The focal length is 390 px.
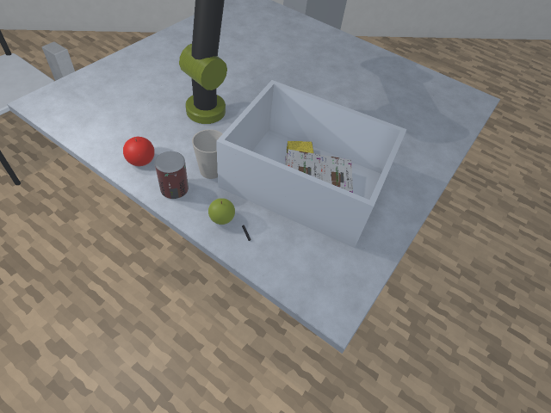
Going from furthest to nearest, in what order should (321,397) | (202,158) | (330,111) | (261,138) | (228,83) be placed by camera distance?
(321,397) > (228,83) > (261,138) > (330,111) > (202,158)

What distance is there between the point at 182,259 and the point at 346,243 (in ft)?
3.907

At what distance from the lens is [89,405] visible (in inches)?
60.74

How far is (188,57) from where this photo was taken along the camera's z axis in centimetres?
110.7

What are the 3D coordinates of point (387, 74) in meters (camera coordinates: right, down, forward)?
(0.430, -0.505, 1.503)

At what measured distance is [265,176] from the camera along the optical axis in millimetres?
956

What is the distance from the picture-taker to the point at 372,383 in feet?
5.545

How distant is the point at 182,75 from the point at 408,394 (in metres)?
1.577

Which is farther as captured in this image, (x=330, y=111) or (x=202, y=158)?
(x=330, y=111)

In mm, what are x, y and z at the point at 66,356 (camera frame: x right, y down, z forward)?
(-875, 630, 1647)

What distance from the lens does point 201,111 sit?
3.990 feet

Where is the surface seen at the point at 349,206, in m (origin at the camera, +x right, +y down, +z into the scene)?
(0.168, 0.001, 0.897)

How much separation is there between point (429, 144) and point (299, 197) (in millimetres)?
568

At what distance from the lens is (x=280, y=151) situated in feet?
3.879

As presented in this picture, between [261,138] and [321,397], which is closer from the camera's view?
[261,138]

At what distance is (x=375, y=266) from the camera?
3.171ft

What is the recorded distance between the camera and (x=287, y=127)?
1.201 meters

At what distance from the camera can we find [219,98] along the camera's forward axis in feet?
4.146

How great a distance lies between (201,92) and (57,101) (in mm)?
472

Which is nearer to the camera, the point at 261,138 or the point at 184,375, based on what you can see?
the point at 261,138

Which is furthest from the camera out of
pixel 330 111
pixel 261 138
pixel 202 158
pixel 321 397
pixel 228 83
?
pixel 321 397

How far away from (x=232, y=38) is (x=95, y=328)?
1367 mm

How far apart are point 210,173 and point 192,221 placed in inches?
5.97
